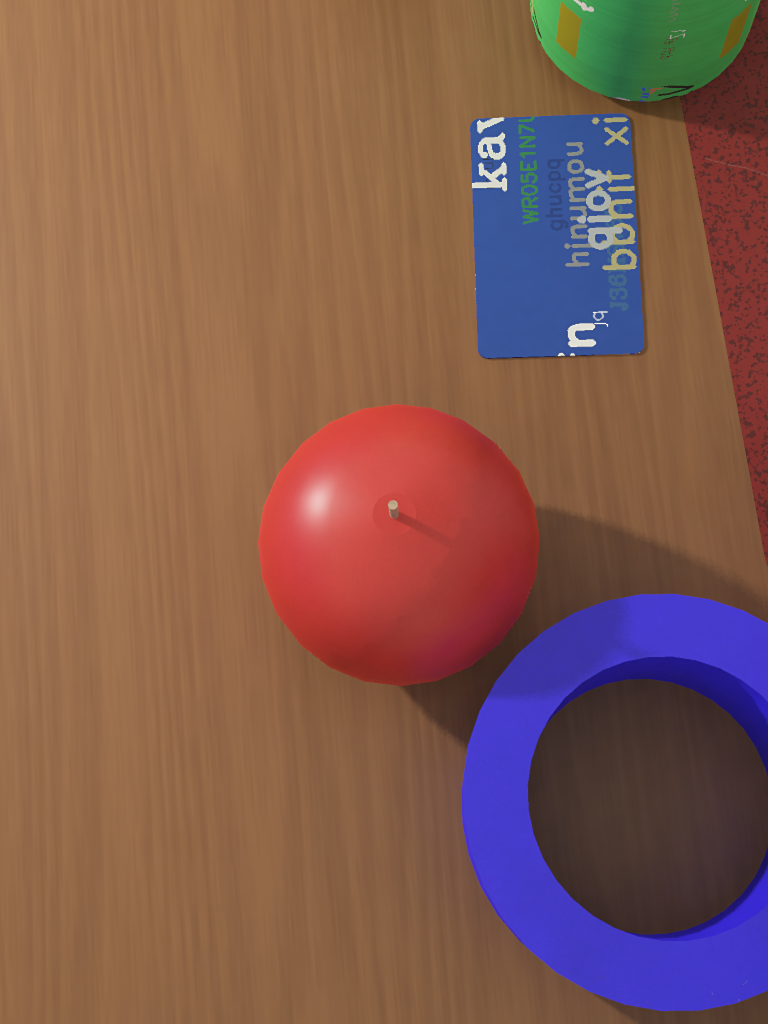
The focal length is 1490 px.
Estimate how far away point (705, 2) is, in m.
0.445
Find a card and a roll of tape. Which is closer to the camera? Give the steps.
Card: at (555, 237), depth ≈ 49.5 cm
Roll of tape: at (501, 825), depth ≈ 40.4 cm
Comparison: 40.4 < 49.5
Closer: roll of tape
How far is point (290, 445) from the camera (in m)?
0.482
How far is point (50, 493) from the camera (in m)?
0.482
